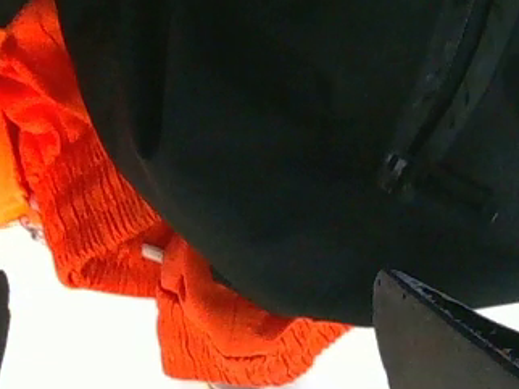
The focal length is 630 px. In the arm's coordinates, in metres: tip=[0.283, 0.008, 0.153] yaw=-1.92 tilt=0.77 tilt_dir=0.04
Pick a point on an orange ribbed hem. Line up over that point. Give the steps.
Orange ribbed hem: at (141, 239)
Going straight down, the gripper lands at: (258, 228)
Offset right in the picture ~ -0.059 m
Offset up in the picture ~ -0.015 m
Picture right, in the arm's axes = (cos(yaw), sin(yaw)) = (cos(-1.92), sin(-1.92)) = (-0.342, -0.940)
Picture up, in the arm's axes = (-sin(yaw), cos(yaw)) = (0.940, -0.342)
Move = offset right * picture right + offset up * picture up = -0.059 * (-0.342, -0.940) + (-0.015) * (0.940, -0.342) = (0.006, 0.061) m
New position = tip + move = (0.283, 0.008) + (0.006, 0.061) = (0.289, 0.069) m
Distance to move = sqrt(0.006**2 + 0.061**2) = 0.061 m
Already lined up (within 0.02 m)? 0.061 >= 0.02, so no
